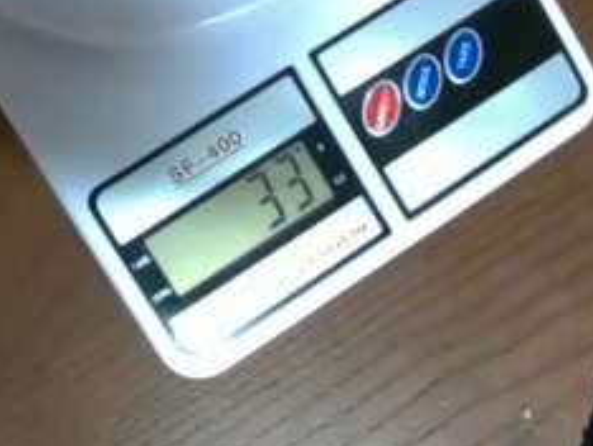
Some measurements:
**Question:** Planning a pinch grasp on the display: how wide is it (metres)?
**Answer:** Best guess: 0.018 m.

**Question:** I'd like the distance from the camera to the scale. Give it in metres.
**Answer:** It's 0.228 m away.

